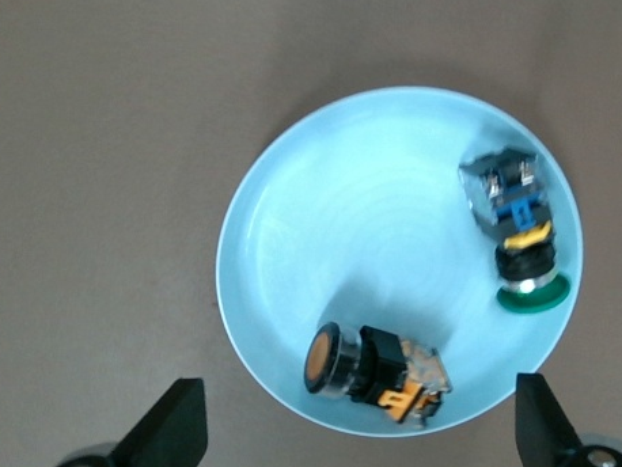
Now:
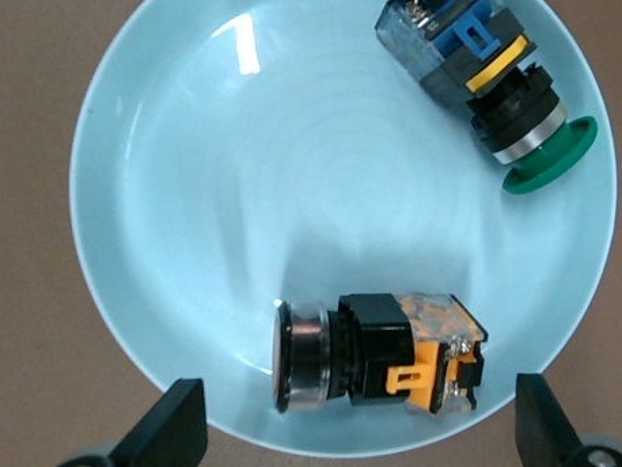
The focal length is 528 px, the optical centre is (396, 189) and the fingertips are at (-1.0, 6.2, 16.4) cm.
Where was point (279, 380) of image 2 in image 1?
[320, 374]
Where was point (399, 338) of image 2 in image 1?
[398, 373]
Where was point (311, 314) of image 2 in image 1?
[352, 340]
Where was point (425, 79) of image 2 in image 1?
[478, 216]
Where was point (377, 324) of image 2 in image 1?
[388, 360]
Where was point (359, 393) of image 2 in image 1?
[361, 397]
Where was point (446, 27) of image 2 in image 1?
[507, 202]
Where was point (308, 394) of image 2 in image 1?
[335, 388]
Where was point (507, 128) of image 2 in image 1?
[516, 273]
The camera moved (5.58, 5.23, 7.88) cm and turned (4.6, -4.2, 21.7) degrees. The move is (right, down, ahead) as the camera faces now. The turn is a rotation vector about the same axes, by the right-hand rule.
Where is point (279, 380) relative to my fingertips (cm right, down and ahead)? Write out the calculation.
In image 1: (320, 374)
Lens distortion: small
Without the rotation = (320, 374) rotated by (-4.6, 4.2, -21.7) degrees = (440, 430)
Shift in x = 440 − 279 = 161 px
Pixels from centre = 440 − 396 = 44 px
Depth = (focal length × move right − pixels from centre × move ahead) / shift = (528 × 5.58 − 44 × 7.88) / 161 = (2946.24 − 346.72) / 161 = 2599.52 / 161 = 16.1 cm
Right of the camera = (x − centre x) × depth / focal length = (279 − 396) × 16.1 / 528 = -3.6 cm
Down from the camera = (y − centre y) × depth / focal length = (380 − 189) × 16.1 / 528 = 5.8 cm
Offset = (right, down, depth) − fingertips = (-3.6, 5.8, 16.1) − (-1.0, 6.2, 16.4) = (-2.6, -0.4, -0.3) cm
Between the fingers? maybe
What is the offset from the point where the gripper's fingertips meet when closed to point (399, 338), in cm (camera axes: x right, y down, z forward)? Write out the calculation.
In image 1: (398, 373)
Lens distortion: small
Without the rotation = (398, 373) rotated by (-4.6, 4.2, -21.7) degrees = (515, 401)
Shift in x = 515 − 399 = 116 px
Pixels from centre = 515 − 396 = 119 px
Depth = (focal length × move right − pixels from centre × move ahead) / shift = (528 × 5.58 − 119 × 7.88) / 116 = (2946.24 − 937.72) / 116 = 2008.52 / 116 = 17.3 cm
Right of the camera = (x − centre x) × depth / focal length = (399 − 396) × 17.3 / 528 = 0.1 cm
Down from the camera = (y − centre y) × depth / focal length = (338 − 189) × 17.3 / 528 = 4.9 cm
Offset = (right, down, depth) − fingertips = (0.1, 4.9, 17.3) − (-1.0, 6.2, 16.4) = (1.1, -1.3, 0.9) cm
Between the fingers? maybe
